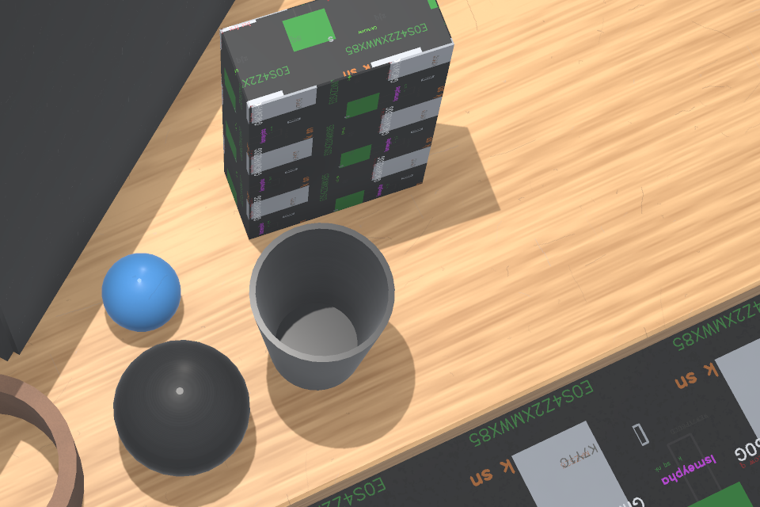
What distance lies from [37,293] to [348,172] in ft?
0.542

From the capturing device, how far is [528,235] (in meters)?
1.091

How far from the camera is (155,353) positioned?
1.001 m

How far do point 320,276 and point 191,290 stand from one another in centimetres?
7.5

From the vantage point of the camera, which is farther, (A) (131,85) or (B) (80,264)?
(B) (80,264)

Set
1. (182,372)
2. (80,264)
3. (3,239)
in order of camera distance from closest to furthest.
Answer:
(3,239)
(182,372)
(80,264)

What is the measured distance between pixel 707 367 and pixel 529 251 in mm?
708

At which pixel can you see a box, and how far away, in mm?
(329, 105), 941 mm

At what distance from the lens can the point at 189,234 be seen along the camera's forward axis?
3.542ft

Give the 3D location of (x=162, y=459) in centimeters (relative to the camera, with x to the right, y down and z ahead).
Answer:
(-10.4, 9.9, 99.3)

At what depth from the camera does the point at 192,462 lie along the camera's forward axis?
3.263 ft

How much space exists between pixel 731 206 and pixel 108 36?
1.189ft

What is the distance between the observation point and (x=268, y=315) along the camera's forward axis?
1029mm

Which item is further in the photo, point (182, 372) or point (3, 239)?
point (182, 372)

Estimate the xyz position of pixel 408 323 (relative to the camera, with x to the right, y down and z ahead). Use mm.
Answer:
(14, 36, 1072)

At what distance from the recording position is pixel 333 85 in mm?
919

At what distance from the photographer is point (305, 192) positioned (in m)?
1.042

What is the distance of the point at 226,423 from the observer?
994 millimetres
